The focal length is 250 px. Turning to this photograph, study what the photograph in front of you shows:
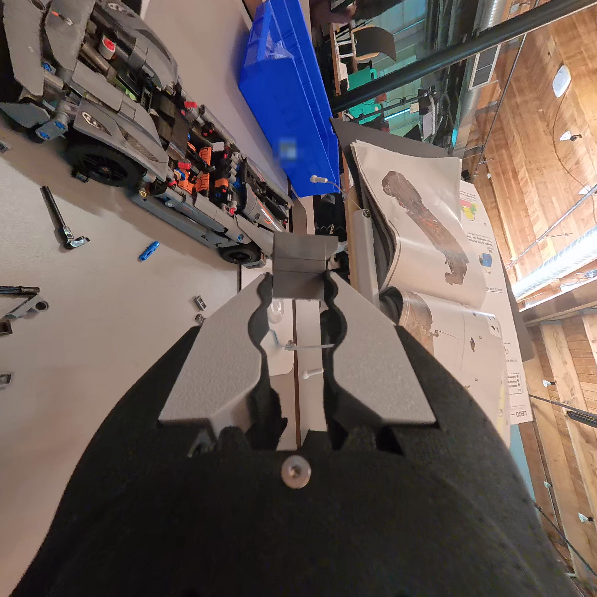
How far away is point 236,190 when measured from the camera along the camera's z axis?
0.885 feet

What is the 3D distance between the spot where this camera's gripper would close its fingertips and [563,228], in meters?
5.344

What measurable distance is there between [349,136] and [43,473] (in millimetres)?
499

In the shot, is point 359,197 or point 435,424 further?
point 359,197

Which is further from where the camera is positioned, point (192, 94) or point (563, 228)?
point (563, 228)

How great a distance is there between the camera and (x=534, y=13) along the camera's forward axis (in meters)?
0.709

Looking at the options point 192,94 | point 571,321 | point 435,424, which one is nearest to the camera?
point 435,424

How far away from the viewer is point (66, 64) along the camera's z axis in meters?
0.144

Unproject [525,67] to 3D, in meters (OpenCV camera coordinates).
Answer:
(3.858, -3.922, 4.260)

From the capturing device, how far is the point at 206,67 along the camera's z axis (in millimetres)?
347

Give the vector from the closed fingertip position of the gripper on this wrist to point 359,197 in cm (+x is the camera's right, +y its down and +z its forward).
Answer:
(8.8, -13.1, 20.9)

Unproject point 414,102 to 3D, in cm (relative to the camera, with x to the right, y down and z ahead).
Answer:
(148.7, -251.7, 321.6)

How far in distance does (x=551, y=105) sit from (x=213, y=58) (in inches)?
231.34

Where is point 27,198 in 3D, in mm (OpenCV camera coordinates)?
(-169, -62, 156)

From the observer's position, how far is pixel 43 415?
0.150 metres

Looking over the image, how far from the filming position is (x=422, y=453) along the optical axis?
2.21 inches

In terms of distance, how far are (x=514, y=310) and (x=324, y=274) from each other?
0.462 m

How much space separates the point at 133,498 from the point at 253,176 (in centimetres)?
29.6

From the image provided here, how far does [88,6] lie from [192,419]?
25.9 centimetres

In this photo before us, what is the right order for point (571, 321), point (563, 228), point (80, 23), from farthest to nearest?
point (571, 321) → point (563, 228) → point (80, 23)

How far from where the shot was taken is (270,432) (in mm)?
343

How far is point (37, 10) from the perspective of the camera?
0.142 m

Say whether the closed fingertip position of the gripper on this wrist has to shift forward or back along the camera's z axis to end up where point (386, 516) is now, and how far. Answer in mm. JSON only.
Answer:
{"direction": "back", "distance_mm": 109}

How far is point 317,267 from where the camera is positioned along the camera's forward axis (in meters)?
0.147

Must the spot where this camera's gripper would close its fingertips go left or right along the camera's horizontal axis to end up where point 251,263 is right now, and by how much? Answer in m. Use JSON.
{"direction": "left", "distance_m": 0.066}

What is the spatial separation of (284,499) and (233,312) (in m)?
0.066

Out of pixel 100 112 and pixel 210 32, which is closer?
pixel 100 112
